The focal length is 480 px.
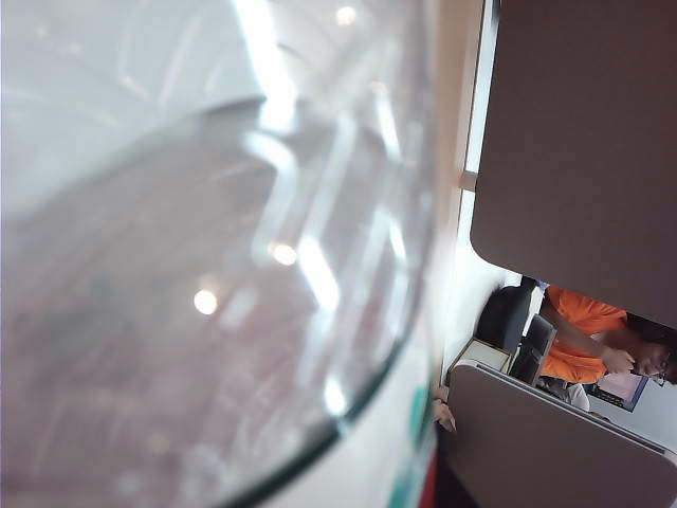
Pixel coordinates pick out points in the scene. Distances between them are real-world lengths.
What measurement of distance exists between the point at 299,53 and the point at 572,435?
639mm

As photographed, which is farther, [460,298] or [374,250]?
[460,298]

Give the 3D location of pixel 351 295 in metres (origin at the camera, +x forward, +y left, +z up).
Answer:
(0.432, -0.006, -0.039)

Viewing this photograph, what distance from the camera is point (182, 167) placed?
9.42 inches

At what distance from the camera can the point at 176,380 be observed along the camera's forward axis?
269mm

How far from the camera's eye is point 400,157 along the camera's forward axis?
43.4 centimetres

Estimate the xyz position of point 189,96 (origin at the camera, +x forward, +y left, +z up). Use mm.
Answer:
(231, 74, 75)

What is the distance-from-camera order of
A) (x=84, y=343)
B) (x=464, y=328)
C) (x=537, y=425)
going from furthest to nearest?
(x=464, y=328)
(x=537, y=425)
(x=84, y=343)

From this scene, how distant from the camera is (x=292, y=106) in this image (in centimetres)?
29.2

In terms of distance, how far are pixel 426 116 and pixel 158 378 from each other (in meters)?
0.332

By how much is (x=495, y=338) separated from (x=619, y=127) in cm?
51.2

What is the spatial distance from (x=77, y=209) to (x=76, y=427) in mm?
103

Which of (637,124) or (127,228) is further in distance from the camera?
(637,124)

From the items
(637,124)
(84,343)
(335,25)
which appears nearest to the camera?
(84,343)

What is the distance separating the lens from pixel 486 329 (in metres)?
0.888

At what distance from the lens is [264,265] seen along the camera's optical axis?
0.311 meters

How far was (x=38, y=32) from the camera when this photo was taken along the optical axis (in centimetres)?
17.3

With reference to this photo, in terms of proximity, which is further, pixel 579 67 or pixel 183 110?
pixel 579 67

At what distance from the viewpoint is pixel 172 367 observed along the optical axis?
0.868ft

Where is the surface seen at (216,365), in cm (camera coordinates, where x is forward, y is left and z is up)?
(29.4, 7.8, -6.9)

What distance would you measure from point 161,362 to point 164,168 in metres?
0.103

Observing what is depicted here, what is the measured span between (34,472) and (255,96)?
21.2cm

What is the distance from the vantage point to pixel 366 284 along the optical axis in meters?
0.454
